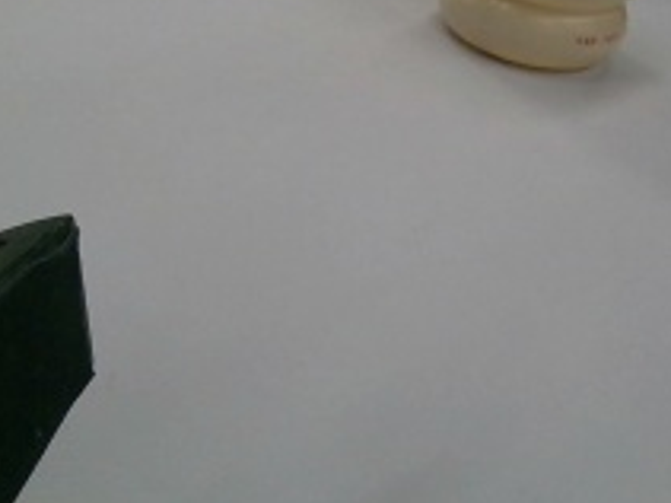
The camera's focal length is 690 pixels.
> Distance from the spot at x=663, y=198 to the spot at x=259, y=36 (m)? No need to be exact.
0.20 m.
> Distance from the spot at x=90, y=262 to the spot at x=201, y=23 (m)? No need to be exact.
0.18 m.
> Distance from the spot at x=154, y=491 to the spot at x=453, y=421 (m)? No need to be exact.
0.08 m.
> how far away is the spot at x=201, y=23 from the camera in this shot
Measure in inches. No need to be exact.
14 in.
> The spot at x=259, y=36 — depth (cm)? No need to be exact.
34 cm.
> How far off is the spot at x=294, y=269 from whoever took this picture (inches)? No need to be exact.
9 in.
